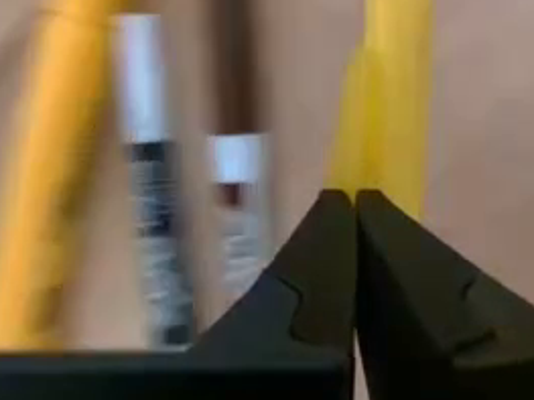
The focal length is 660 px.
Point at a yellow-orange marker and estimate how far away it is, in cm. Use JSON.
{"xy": [47, 126], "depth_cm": 14.4}
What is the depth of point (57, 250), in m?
0.153
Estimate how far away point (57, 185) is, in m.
0.148
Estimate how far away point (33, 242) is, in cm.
14.8
